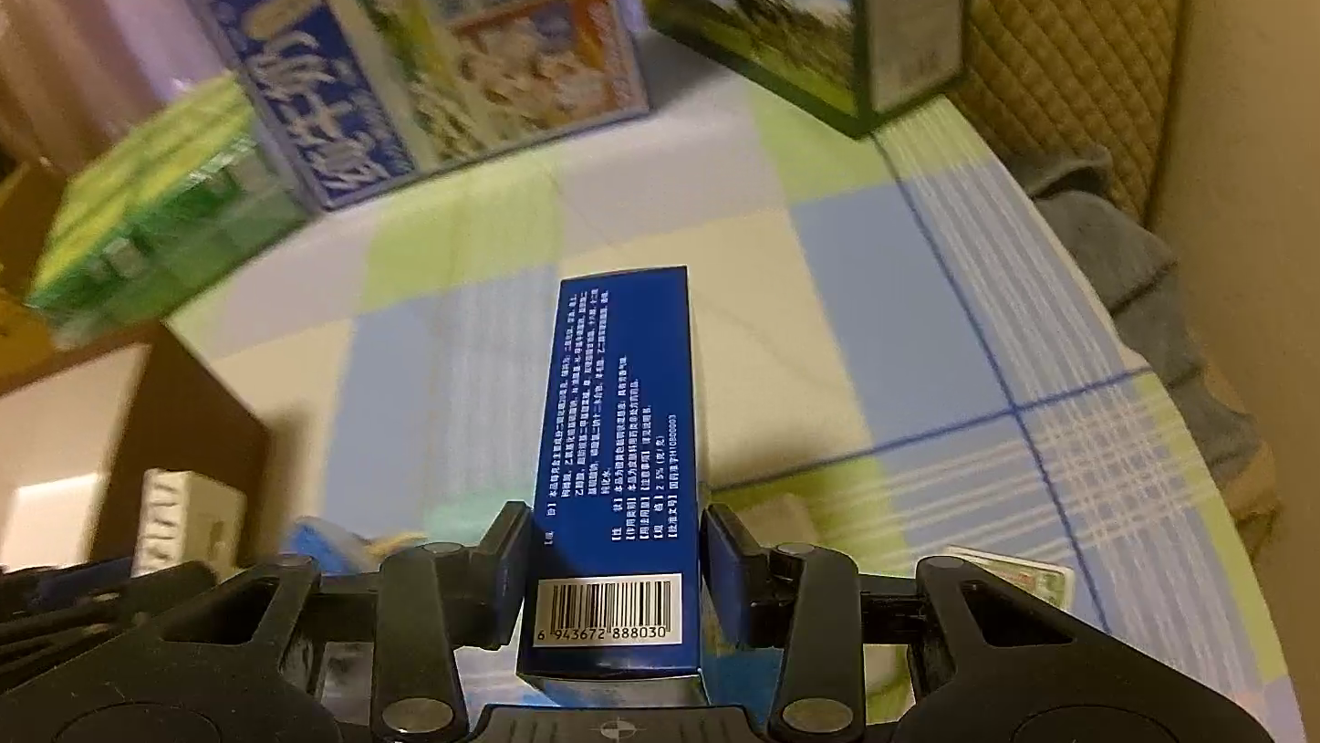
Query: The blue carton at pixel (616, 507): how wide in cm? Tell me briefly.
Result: Maybe 3.2 cm.
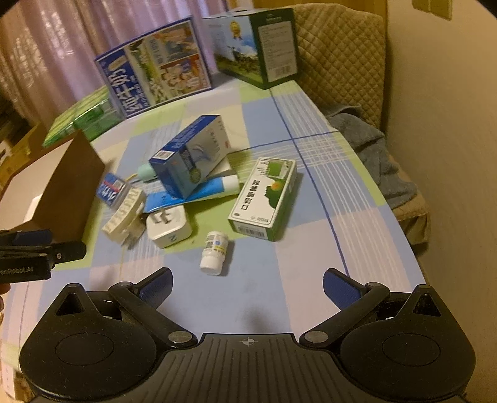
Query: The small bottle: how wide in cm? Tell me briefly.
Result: Maybe 2.7 cm.
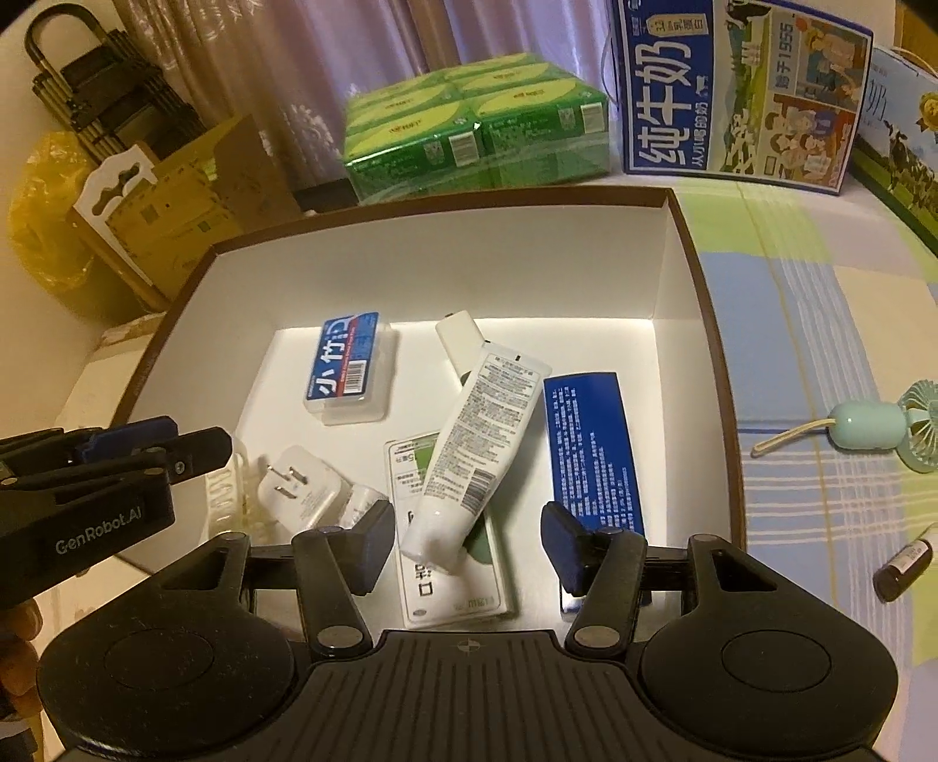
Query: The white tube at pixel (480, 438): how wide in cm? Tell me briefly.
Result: Maybe 4.0 cm.
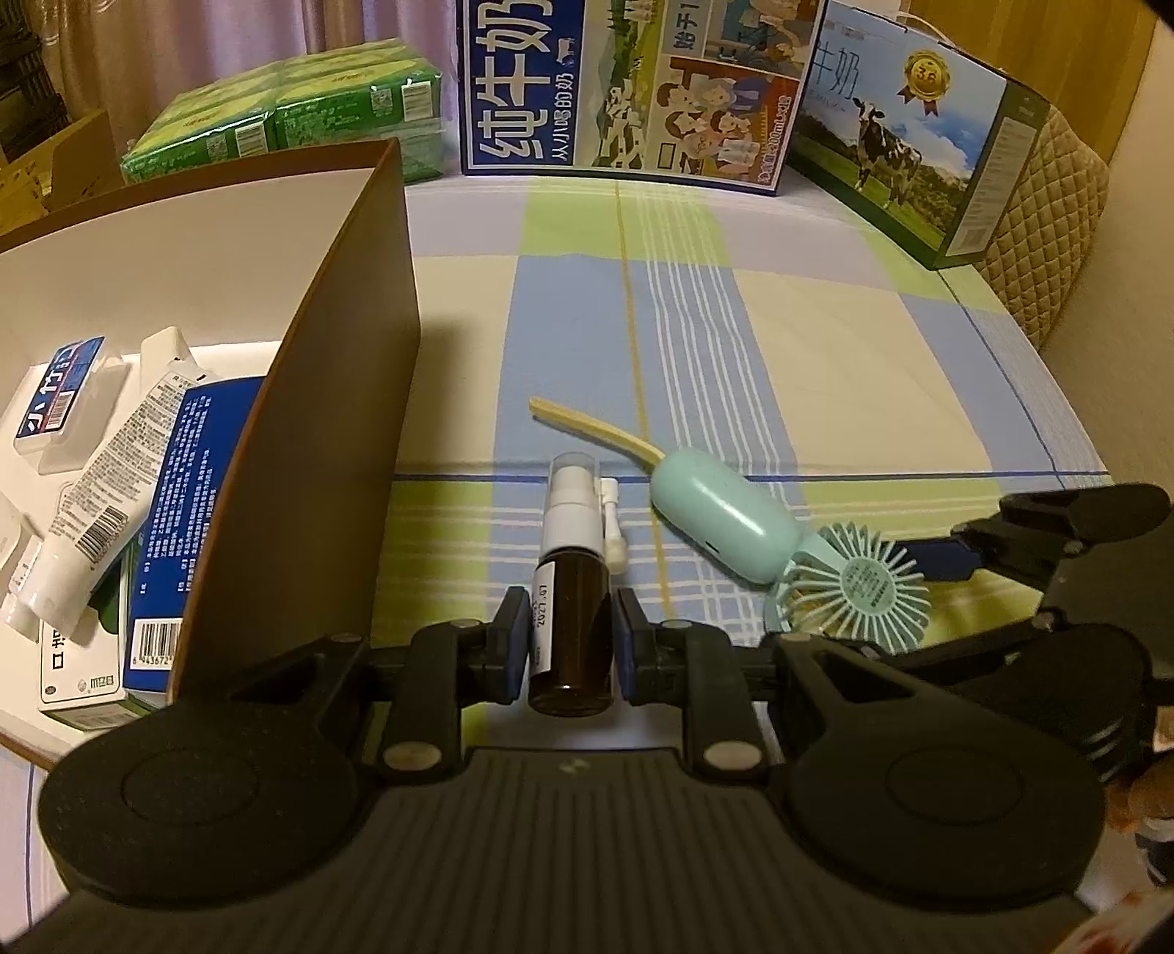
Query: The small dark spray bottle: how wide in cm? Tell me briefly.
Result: Maybe 2.2 cm.
